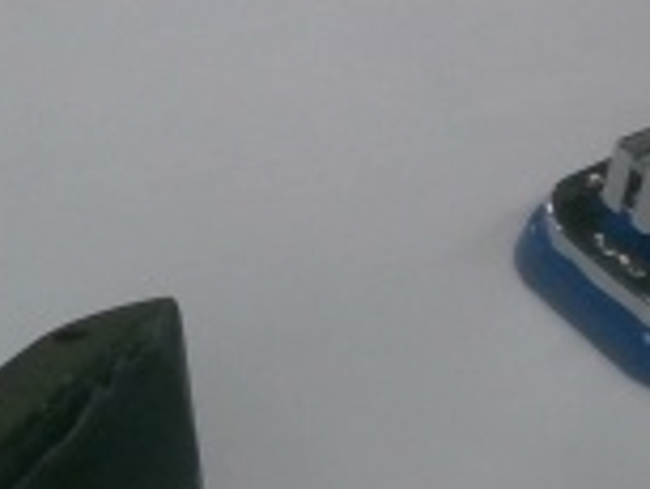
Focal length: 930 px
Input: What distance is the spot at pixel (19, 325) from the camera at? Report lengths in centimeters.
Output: Maybe 20.0 centimeters.
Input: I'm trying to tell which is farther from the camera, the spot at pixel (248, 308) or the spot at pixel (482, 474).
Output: Probably the spot at pixel (248, 308).
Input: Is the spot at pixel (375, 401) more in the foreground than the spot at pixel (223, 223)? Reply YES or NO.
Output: YES
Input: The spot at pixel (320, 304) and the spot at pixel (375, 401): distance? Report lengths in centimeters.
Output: They're about 2.9 centimeters apart.
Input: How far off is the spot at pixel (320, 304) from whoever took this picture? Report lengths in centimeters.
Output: The spot at pixel (320, 304) sits about 20.1 centimeters away.
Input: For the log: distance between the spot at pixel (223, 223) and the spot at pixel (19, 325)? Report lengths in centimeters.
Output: The distance is about 4.7 centimeters.
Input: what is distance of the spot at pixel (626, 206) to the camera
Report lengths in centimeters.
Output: The depth is 17.9 centimeters.
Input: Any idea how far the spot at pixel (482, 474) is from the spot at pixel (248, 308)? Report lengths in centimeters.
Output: I'd say 6.2 centimeters.
